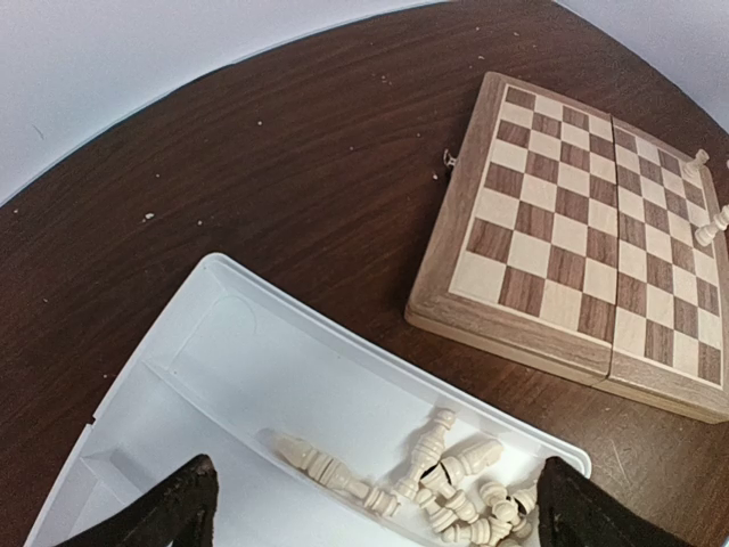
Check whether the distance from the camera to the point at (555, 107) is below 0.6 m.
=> yes
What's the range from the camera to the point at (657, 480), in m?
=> about 0.205 m
